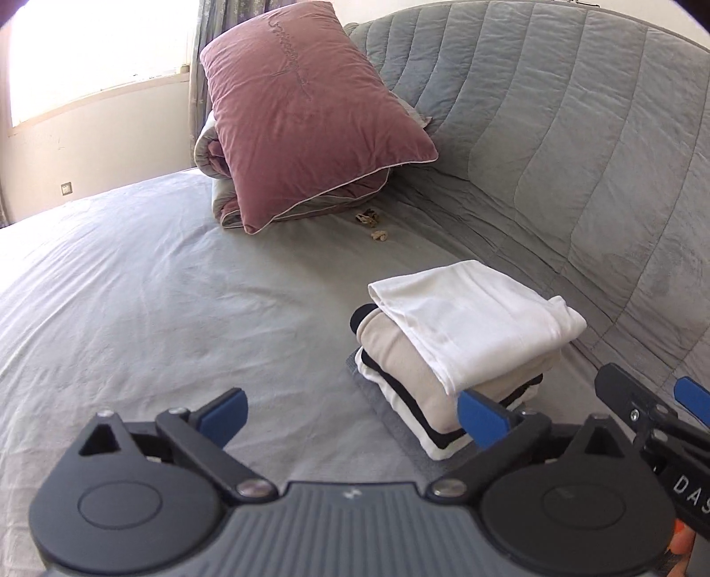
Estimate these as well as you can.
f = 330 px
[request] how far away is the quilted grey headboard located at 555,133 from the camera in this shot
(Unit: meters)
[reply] Along the camera's viewing axis, the quilted grey headboard located at 555,133 is 0.464 meters out.
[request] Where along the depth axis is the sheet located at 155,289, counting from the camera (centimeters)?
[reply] The distance from the camera to the sheet located at 155,289 is 54.9 centimeters.
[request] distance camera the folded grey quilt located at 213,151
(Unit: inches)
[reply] From where the picture was taken, the folded grey quilt located at 213,151 is about 26.6 inches away.
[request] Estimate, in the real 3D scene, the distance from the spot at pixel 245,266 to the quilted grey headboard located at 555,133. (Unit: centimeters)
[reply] In the real scene, the spot at pixel 245,266 and the quilted grey headboard located at 555,133 are separated by 65.3 centimeters, point to point.
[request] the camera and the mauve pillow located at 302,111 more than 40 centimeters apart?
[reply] Yes.
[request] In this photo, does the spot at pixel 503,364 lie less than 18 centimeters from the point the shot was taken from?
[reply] No.
